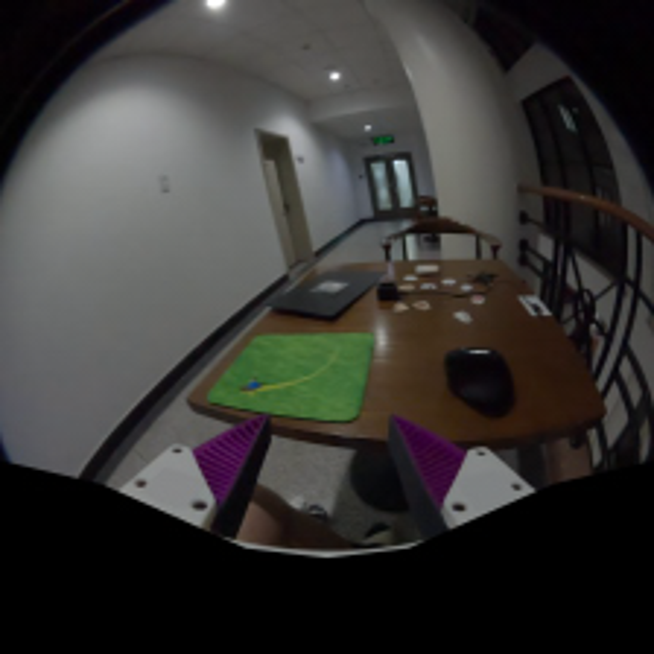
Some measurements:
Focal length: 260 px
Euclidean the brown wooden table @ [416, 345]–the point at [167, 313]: 72.3 inches
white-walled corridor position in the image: [176, 176]
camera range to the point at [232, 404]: 14.6 inches
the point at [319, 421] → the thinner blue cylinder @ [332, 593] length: not in the image
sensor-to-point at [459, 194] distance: 54.1 inches
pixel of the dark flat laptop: [322, 296]
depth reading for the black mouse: 10.5 inches
